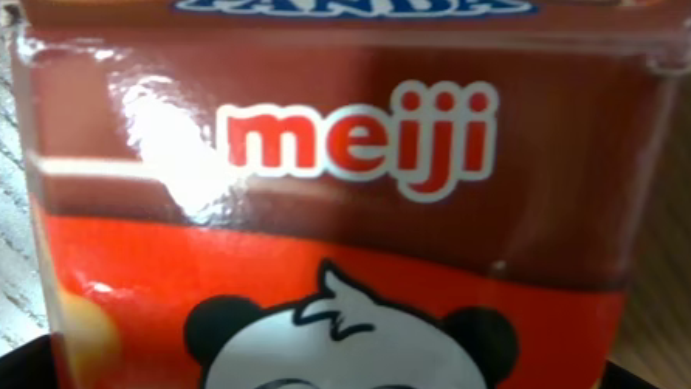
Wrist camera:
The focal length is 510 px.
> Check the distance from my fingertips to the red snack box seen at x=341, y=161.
Distance is 5.7 centimetres.
